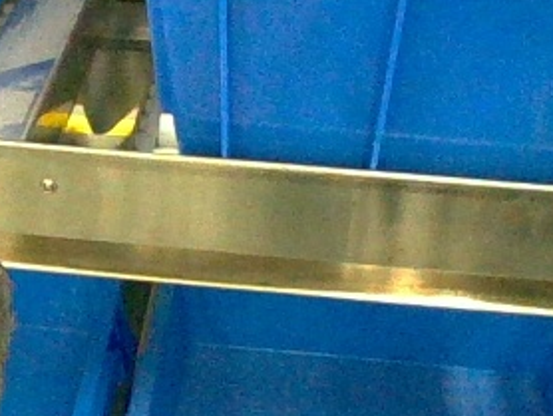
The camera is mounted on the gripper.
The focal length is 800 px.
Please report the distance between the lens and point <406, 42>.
About 300 mm
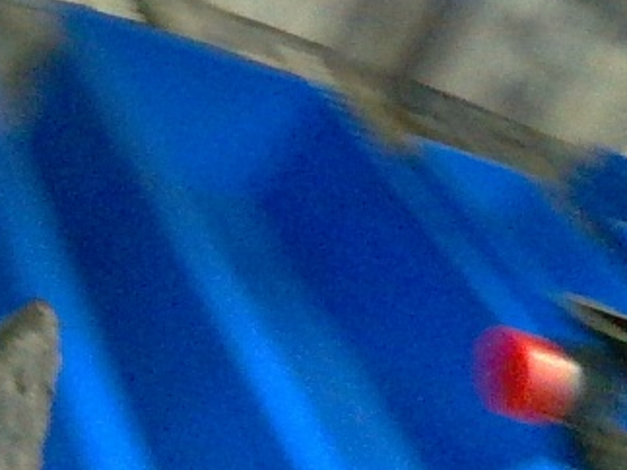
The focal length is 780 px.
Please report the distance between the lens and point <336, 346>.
About 759 mm
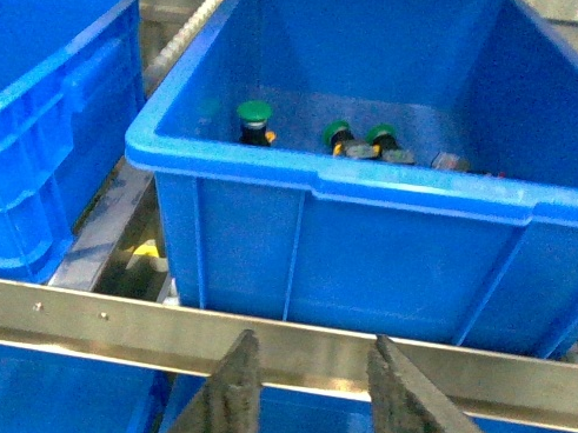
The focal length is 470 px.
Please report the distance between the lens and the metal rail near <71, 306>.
About 347 mm
